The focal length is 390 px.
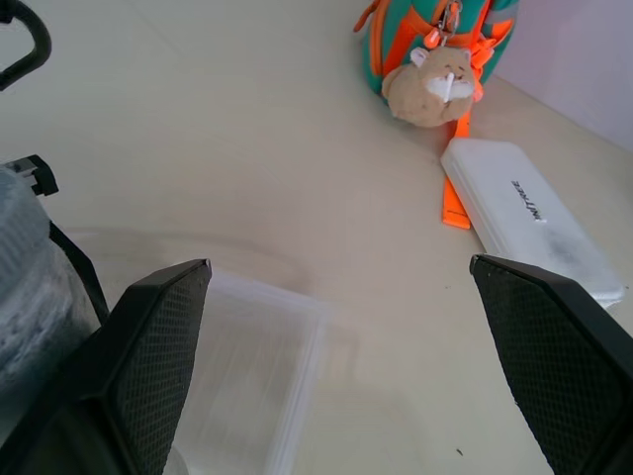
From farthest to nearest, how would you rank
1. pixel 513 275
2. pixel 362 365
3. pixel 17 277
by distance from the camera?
pixel 362 365 > pixel 513 275 > pixel 17 277

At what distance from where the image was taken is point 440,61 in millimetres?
387

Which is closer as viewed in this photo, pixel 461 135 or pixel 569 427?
pixel 569 427

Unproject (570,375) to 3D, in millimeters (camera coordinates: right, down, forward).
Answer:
(44, 24, 65)

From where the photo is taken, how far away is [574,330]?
0.065 metres

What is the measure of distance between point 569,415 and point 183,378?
0.072m

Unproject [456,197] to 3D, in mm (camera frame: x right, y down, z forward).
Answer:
(149, -40, 402)

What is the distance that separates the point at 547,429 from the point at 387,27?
1.557ft

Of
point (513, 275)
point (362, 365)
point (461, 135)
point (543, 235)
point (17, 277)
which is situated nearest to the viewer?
point (17, 277)

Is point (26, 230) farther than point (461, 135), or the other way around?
point (461, 135)

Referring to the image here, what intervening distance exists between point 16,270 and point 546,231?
392 mm

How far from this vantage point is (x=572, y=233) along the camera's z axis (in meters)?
0.358

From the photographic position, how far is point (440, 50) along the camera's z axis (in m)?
0.395

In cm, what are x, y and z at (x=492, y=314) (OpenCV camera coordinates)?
(4.3, 1.9, 9.4)

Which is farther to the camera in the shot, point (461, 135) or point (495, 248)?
point (461, 135)

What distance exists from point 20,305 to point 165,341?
0.024 meters

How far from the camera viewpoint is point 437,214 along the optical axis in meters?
0.389

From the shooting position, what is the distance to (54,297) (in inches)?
2.51

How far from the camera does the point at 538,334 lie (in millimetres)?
74

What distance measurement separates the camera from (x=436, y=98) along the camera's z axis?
0.388 m

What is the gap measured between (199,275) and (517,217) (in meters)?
0.343

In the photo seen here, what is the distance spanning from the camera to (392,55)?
0.444 metres
